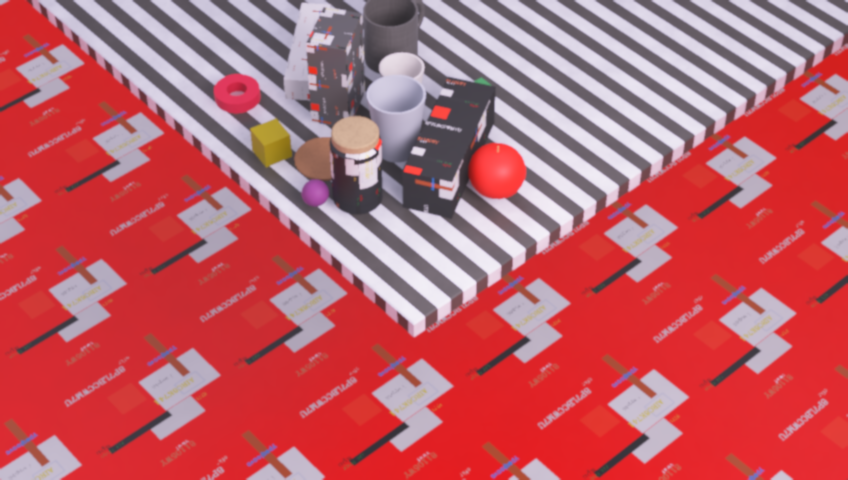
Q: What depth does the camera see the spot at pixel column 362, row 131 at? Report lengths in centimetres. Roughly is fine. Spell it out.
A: Two hundred twenty-nine centimetres.
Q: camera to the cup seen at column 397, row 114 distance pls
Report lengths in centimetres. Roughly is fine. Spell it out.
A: Two hundred thirty-six centimetres.
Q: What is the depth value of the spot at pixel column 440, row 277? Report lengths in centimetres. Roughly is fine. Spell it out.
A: Two hundred twenty-eight centimetres.
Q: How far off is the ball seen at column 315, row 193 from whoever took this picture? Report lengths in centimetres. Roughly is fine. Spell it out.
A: Two hundred thirty-five centimetres.
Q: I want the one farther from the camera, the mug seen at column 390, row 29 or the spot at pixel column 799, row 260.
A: The spot at pixel column 799, row 260.
